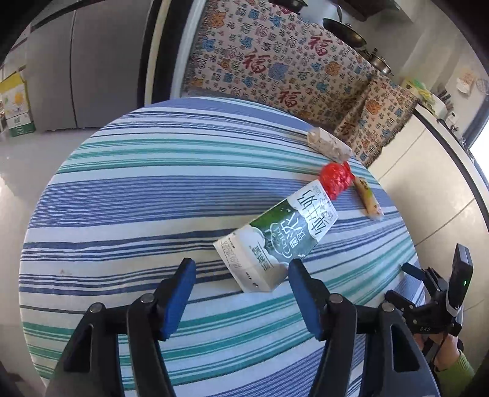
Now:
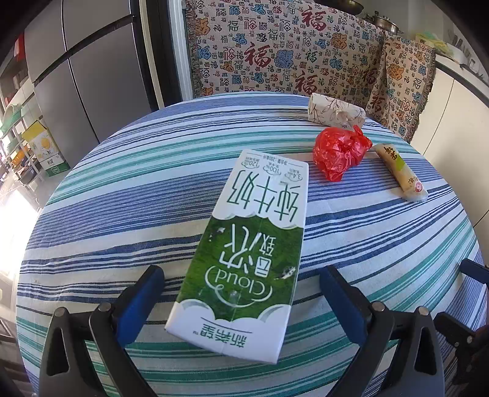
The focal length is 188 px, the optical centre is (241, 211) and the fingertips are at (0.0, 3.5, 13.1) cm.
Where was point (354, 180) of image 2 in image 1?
[340, 200]
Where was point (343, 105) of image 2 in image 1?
[339, 143]
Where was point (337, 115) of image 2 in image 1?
[333, 149]
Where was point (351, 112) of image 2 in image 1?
[342, 150]
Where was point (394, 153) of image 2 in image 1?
[366, 185]
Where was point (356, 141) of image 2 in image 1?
[348, 175]
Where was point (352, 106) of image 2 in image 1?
[344, 145]
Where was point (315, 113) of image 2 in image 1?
[318, 144]
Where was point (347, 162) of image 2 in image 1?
[341, 189]
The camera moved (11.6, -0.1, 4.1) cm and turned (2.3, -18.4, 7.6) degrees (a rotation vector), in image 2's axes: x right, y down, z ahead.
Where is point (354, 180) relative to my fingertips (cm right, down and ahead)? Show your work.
Same point in image 1: (340, 200)
Lens distortion: large, but it has little effect on this depth
With the camera's turn undone = (340, 200) rotated by (-2.3, 18.4, -7.6) degrees = (433, 184)
Parallax in x = 433 - 354 = 79 px
Pixels from centre = 433 - 241 = 192 px
Depth = (focal length · move right - pixels from centre · move ahead) / parallax = (188 · 11.6 - 192 · 4.1) / 79 = (2180.8 - 787.2) / 79 = 1393.6 / 79 = 17.6 cm
Right of the camera ≈ 12.3 cm
Down from the camera ≈ -3.4 cm
Offset = (right, down, depth) - fingertips = (12.3, -3.4, 17.6) - (0.0, 3.5, 13.1) = (12.3, -6.9, 4.5) cm
Is that point where the fingertips would close? no
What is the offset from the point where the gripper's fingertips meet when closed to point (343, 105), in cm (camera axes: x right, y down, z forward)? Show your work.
Same point in image 1: (339, 143)
Lens distortion: large, but it has little effect on this depth
With the camera's turn undone = (339, 143) rotated by (-2.3, 18.4, -7.6) degrees = (419, 115)
Parallax in x = 419 - 343 = 76 px
Pixels from centre = 419 - 241 = 178 px
Depth = (focal length · move right - pixels from centre · move ahead) / parallax = (188 · 11.6 - 178 · 4.1) / 76 = (2180.8 - 729.8) / 76 = 1451 / 76 = 19.1 cm
Right of the camera ≈ 13.5 cm
Down from the camera ≈ -13.9 cm
Offset = (right, down, depth) - fingertips = (13.5, -13.9, 19.1) - (0.0, 3.5, 13.1) = (13.5, -17.4, 6.0) cm
Is that point where the fingertips would close? no
